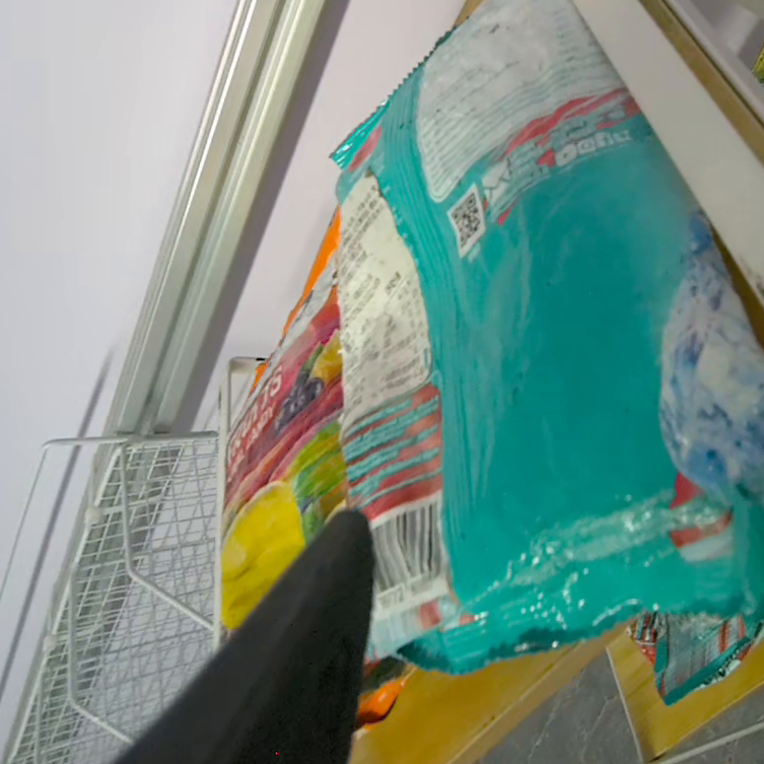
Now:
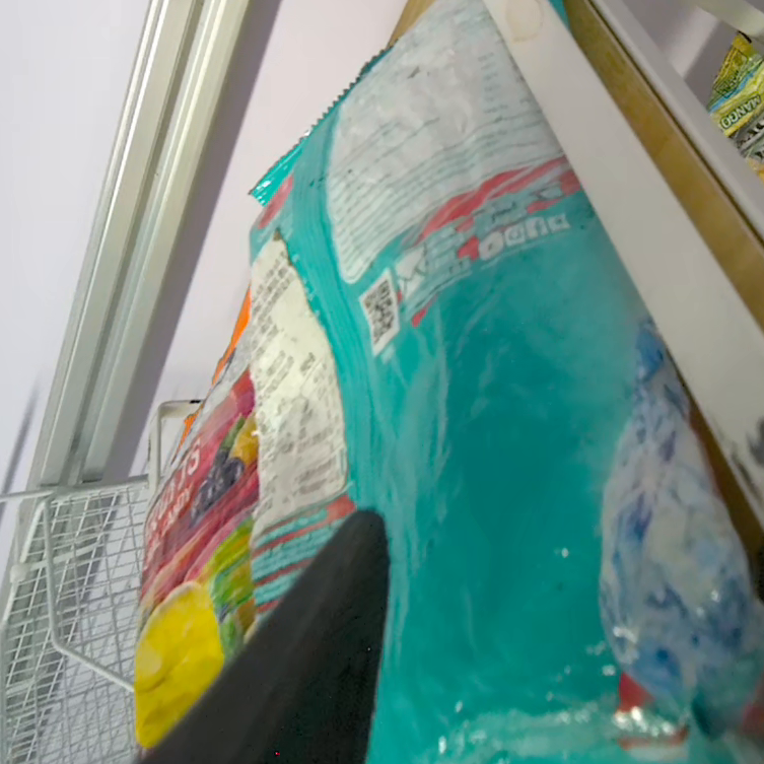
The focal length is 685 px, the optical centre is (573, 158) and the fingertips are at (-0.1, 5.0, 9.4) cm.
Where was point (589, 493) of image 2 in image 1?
[650, 334]
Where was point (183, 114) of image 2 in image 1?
[262, 98]
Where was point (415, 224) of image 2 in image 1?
[499, 144]
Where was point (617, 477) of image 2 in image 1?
[674, 321]
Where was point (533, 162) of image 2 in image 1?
[600, 91]
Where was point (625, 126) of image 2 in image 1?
[680, 61]
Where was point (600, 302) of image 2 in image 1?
[658, 196]
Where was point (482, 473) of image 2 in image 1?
[561, 328]
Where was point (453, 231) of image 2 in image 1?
[532, 146]
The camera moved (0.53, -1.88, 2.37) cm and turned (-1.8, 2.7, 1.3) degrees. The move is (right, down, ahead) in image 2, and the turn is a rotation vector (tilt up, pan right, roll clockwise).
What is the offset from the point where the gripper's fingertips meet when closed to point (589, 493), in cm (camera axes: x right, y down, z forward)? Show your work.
Same point in image 1: (650, 334)
Lens distortion: small
Corrected for the turn = (650, 334) rotated by (1.8, -2.7, -1.3) degrees = (621, 309)
Disparity in y = 309 - 493 = -184 px
Pixels from centre = 309 - 158 = 151 px
Depth = (focal length * move down - pixels from centre * move ahead) / disparity = (685 * (-1.88) - 151 * 2.37) / (-184) = (-1287.8 - 357.87) / (-184) = -1645.67 / (-184) = 8.9 cm
Right of the camera ≈ 0.2 cm
Down from the camera ≈ 4.1 cm
Offset = (right, down, depth) - fingertips = (0.2, 4.1, 8.9) - (-0.1, 5.0, 9.4) = (0.3, -0.9, -0.5) cm
Would closing now pinch that exact spot? maybe
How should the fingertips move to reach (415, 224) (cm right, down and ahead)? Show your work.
Same point in image 1: (499, 144)
Lens distortion: small
Corrected for the turn = (499, 144) rotated by (1.8, -2.7, -1.3) degrees = (466, 124)
Disparity in y = 124 - 224 = -100 px
Pixels from centre = 124 - 158 = -34 px
Depth = (focal length * move down - pixels from centre * move ahead) / disparity = (685 * (-1.88) - (-34) * 2.37) / (-100) = (-1287.8 - (-80.58)) / (-100) = -1207.22 / (-100) = 12.1 cm
Right of the camera = (x - centre x) * depth / focal length = (415 - 573) * 12.1 / 685 = -2.8 cm
Down from the camera = (y - centre y) * depth / focal length = (224 - 158) * 12.1 / 685 = 1.2 cm
Offset = (right, down, depth) - fingertips = (-2.8, 1.2, 12.1) - (-0.1, 5.0, 9.4) = (-2.7, -3.8, 2.7) cm
Would closing now pinch that exact spot? no
